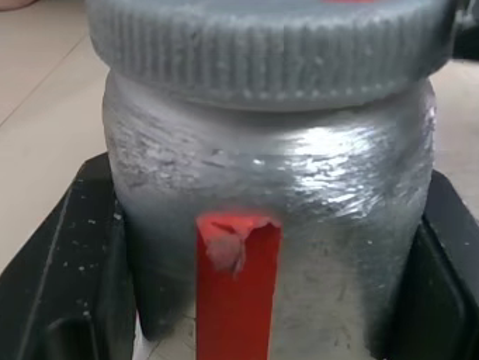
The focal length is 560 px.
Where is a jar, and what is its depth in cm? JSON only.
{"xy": [270, 97], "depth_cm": 5.4}
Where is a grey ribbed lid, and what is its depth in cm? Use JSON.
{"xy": [211, 13], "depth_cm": 5.3}
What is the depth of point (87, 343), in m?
0.060
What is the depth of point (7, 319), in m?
0.060
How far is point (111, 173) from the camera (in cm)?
8.0
